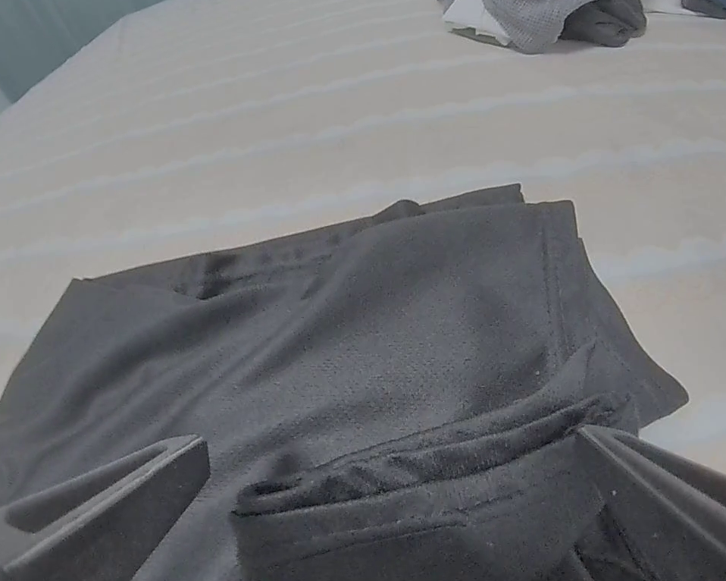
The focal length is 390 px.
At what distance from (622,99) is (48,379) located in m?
0.406

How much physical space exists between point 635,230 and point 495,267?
0.265ft

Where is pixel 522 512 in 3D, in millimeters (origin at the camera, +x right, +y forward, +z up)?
(46, 104, -66)

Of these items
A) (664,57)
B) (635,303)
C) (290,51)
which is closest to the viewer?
(635,303)

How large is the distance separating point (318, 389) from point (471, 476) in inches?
2.48

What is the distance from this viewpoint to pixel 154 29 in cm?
72.6

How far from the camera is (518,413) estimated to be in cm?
12.0

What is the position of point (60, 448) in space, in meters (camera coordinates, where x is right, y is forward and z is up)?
(-0.147, 0.159, -0.080)

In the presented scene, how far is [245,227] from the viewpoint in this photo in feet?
0.754

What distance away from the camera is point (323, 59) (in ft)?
1.167

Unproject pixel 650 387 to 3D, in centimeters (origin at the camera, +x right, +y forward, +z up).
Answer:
(10.7, 12.6, -3.9)

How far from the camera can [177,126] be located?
0.340m

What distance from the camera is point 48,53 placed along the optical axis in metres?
1.415

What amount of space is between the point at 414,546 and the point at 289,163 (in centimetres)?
23.1

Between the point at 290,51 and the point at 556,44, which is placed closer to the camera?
the point at 556,44

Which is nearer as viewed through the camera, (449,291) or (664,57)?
(449,291)

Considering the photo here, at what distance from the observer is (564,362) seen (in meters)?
0.136

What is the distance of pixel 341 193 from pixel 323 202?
1.2 centimetres

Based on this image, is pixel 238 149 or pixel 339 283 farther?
pixel 238 149

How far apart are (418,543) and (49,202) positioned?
424mm

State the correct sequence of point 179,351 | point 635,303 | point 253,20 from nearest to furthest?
1. point 635,303
2. point 179,351
3. point 253,20

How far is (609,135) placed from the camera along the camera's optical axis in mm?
208

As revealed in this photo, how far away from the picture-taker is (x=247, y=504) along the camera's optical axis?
0.121 meters
